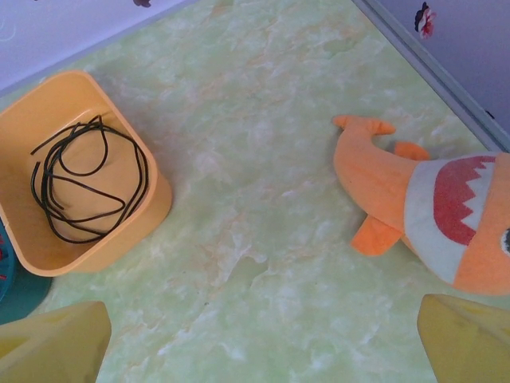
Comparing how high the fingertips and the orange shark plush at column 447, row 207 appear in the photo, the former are lower.
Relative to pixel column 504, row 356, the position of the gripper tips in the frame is higher.
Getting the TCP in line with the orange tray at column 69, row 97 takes 25 cm left and 1 cm up.
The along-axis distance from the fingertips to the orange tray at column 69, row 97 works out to 36 cm.
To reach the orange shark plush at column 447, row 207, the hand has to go right.
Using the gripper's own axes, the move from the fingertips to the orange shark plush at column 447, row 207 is 14 cm right, 3 cm down and 13 cm forward.
